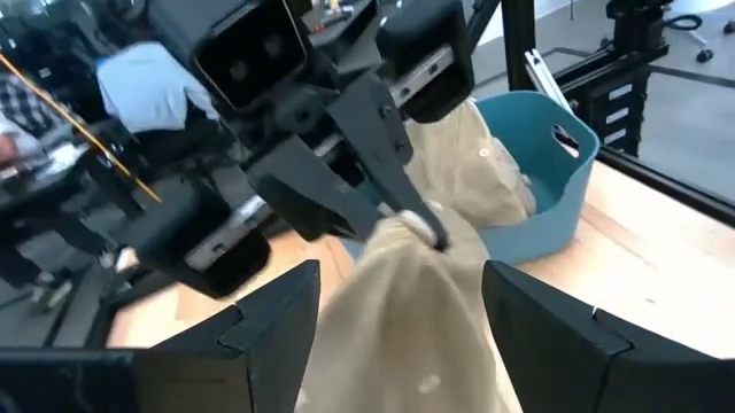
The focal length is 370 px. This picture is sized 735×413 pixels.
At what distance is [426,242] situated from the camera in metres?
0.14

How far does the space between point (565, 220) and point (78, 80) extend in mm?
3406

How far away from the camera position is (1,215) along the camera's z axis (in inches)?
67.32

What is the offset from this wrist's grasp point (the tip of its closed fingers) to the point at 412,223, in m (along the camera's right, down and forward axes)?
(0.006, -0.014, 0.031)

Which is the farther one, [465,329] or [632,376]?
[465,329]

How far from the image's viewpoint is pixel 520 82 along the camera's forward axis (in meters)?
0.58

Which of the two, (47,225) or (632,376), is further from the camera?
(47,225)

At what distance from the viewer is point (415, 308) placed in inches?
5.10

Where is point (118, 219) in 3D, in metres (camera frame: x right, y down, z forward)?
(-1.785, 0.066, 2.610)

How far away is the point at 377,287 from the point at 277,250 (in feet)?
1.53

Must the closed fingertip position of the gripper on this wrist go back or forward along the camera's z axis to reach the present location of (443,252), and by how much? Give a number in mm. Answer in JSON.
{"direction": "forward", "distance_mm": 29}

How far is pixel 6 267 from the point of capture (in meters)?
1.94

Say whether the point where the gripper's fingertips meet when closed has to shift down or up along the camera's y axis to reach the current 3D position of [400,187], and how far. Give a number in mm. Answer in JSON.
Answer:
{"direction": "up", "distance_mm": 28}

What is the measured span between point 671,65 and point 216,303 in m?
2.72

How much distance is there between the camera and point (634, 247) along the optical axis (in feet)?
1.26

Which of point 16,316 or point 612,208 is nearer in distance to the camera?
point 612,208

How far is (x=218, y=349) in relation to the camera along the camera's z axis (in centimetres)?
5.6

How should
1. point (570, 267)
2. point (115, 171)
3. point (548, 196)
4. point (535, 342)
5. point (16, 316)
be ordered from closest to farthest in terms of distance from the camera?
point (535, 342)
point (570, 267)
point (548, 196)
point (115, 171)
point (16, 316)

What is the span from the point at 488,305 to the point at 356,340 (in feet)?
0.15

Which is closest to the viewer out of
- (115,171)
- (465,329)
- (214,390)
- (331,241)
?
(214,390)

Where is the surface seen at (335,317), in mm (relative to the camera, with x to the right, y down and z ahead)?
(-12, 37, 127)

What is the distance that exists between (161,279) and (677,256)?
0.67m

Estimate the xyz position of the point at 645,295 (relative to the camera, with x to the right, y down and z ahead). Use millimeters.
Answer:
(255, 79, 341)

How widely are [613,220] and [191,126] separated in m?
2.86

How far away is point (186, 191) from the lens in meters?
0.17

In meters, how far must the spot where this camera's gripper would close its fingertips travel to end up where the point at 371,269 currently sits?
0.02

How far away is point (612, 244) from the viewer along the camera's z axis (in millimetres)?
393
